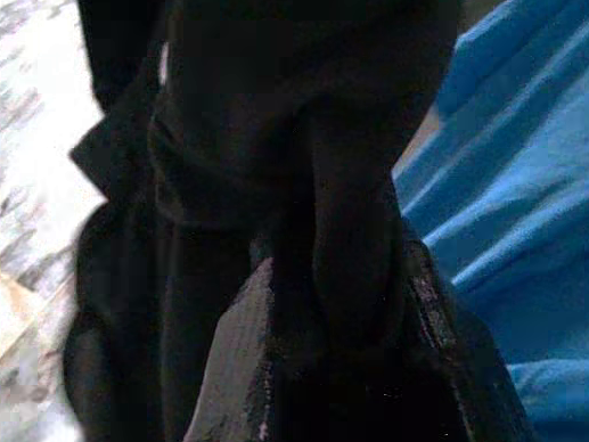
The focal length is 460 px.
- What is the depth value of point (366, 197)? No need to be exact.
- 6 cm
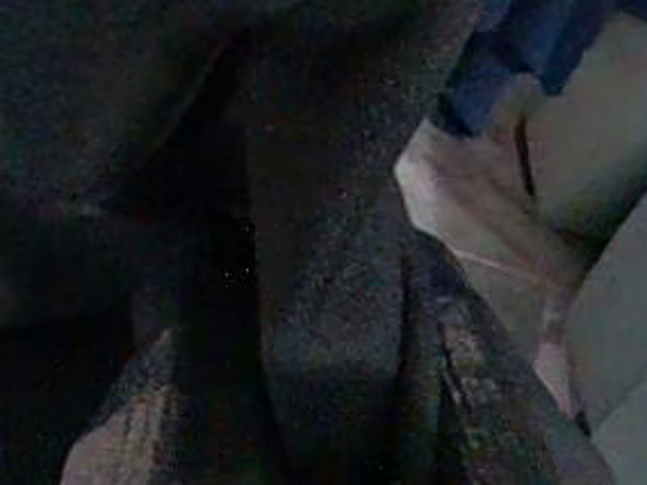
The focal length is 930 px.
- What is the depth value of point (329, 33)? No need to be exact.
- 7 cm
